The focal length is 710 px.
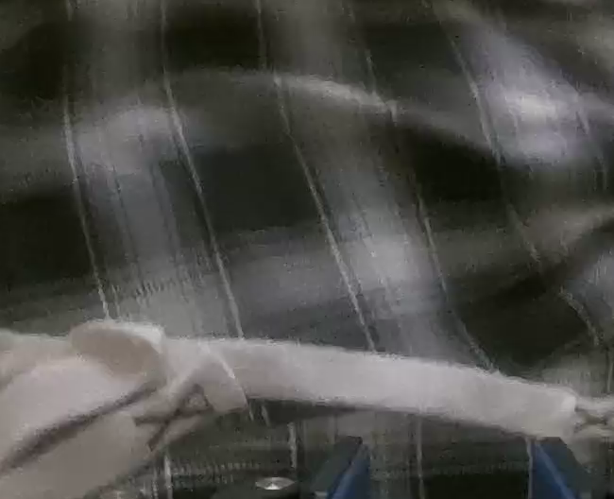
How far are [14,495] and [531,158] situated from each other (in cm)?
17.7

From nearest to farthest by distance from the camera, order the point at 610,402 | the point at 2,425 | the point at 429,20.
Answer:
the point at 2,425 < the point at 610,402 < the point at 429,20

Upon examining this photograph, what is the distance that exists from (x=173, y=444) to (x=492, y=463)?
85 millimetres

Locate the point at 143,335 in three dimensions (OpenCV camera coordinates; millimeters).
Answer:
(-40, 20, 168)

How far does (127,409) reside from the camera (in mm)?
164

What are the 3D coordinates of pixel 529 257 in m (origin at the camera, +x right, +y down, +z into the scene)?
(0.066, 0.002, 0.205)

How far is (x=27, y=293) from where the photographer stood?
0.170m

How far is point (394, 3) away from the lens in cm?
24.5

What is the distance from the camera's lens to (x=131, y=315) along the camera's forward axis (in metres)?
0.175

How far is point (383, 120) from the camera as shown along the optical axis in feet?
0.701

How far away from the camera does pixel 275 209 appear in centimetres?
19.7

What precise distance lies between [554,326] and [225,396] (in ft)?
0.318

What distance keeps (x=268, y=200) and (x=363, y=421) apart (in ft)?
0.214

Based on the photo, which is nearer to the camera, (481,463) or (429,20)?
(481,463)

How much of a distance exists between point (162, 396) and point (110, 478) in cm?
2.4

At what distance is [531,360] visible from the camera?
0.192m

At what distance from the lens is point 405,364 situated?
0.185m

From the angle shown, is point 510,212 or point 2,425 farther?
point 510,212

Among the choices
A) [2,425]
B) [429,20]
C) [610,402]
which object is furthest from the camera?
[429,20]

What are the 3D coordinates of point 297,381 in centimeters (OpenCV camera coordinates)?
(-0.3, 3.3, 17.9)

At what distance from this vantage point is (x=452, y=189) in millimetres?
209
